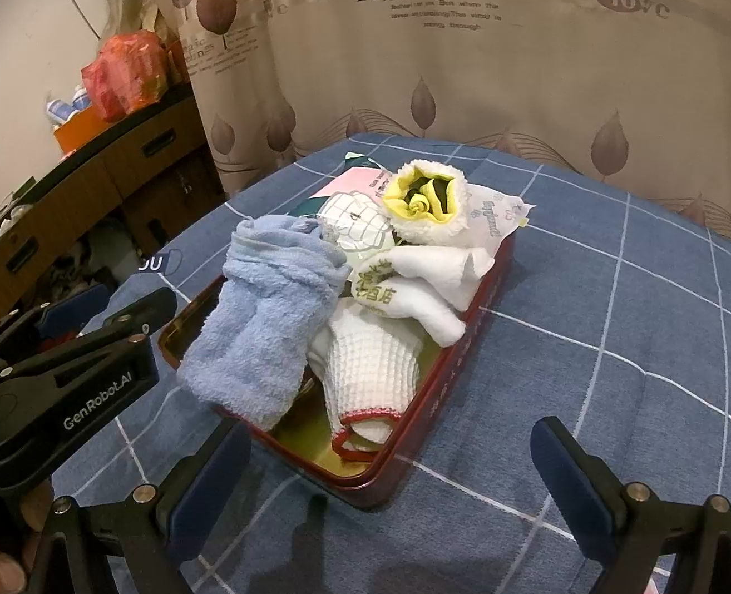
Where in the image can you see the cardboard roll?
Not visible.
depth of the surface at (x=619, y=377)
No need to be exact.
17cm.
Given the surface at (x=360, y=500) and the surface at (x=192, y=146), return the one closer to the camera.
The surface at (x=360, y=500).
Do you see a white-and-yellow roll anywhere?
Yes.
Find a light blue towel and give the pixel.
(x=267, y=328)
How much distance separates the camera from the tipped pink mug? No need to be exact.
Not in frame.
